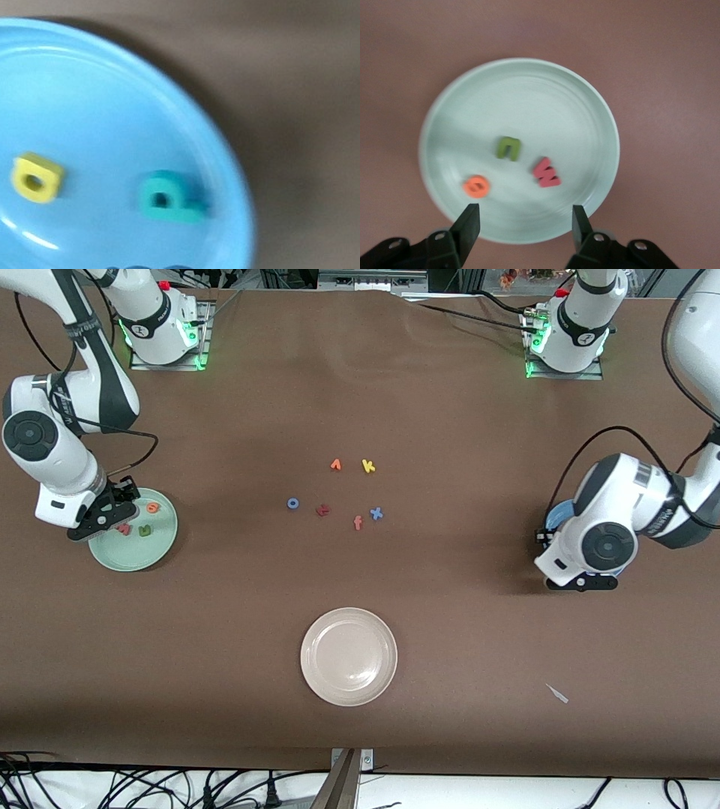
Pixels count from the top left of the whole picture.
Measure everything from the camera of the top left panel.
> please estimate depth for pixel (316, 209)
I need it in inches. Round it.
The distance between the lens and pixel (316, 209) is 8 inches.
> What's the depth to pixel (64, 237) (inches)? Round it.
From the viewpoint of this photo, pixel (64, 237) is 10 inches away.
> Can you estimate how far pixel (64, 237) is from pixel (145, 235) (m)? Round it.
distance from pixel (145, 235) to pixel (64, 237) is roughly 0.05 meters
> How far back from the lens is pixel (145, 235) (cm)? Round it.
The z-distance from the camera to pixel (145, 235) is 24 centimeters.
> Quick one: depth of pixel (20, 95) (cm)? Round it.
The estimated depth of pixel (20, 95) from the camera is 22 centimeters.
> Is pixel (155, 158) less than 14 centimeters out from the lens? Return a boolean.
false
